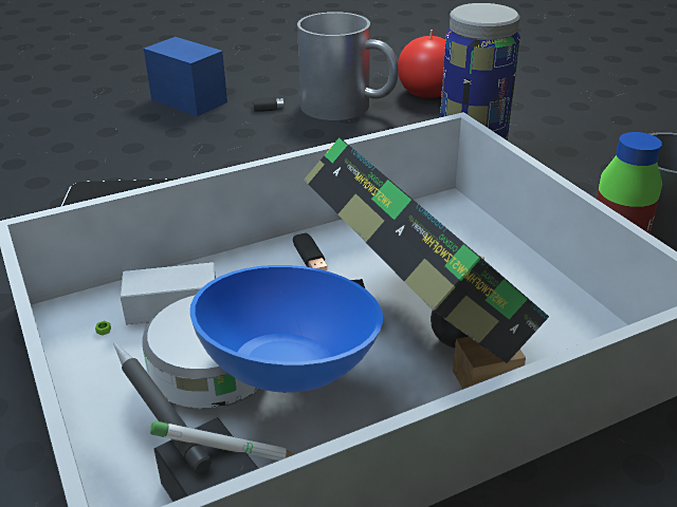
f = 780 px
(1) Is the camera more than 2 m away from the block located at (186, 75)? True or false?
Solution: False
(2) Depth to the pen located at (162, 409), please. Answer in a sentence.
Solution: That's 0.444 m.
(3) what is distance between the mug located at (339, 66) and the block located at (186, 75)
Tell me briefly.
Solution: Estimated: 0.169 m.
